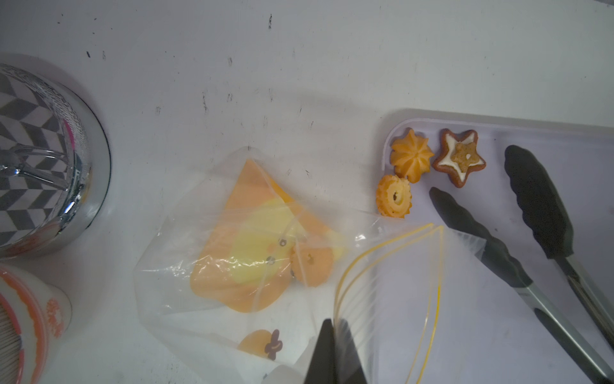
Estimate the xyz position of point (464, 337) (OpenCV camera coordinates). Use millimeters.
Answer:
(143, 127, 217)

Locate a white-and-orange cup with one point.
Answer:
[26,326]

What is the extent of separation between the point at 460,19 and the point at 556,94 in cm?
13.0

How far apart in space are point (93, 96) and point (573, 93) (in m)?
0.491

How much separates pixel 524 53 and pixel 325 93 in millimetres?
223

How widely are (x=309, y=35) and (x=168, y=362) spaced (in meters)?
0.325

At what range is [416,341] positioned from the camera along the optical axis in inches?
8.40

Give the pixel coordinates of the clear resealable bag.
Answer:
(232, 266)

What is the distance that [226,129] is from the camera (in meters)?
0.207

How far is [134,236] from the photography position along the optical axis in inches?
7.81

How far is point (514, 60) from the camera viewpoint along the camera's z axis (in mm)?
232

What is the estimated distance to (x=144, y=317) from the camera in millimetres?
195

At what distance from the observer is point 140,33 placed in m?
0.204

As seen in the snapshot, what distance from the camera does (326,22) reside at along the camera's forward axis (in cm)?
21.7

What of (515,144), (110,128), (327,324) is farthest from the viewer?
(515,144)

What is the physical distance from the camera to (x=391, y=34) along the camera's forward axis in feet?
0.729

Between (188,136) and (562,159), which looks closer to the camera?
(188,136)

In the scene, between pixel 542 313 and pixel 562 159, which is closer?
pixel 542 313

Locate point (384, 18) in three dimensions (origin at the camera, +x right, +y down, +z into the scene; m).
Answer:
(0.065, -0.180, 0.222)
